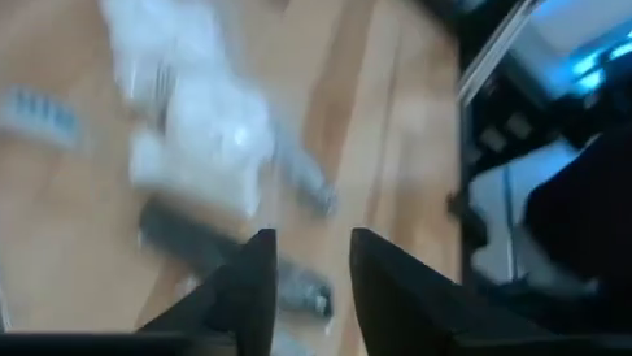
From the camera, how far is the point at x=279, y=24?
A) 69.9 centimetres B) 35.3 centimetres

B

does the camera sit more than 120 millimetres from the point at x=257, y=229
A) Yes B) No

A

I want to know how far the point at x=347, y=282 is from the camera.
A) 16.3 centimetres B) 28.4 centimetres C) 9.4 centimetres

B

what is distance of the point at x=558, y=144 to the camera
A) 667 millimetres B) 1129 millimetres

A

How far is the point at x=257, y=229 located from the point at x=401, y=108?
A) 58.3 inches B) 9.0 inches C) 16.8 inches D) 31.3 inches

B

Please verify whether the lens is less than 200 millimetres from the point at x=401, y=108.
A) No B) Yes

A

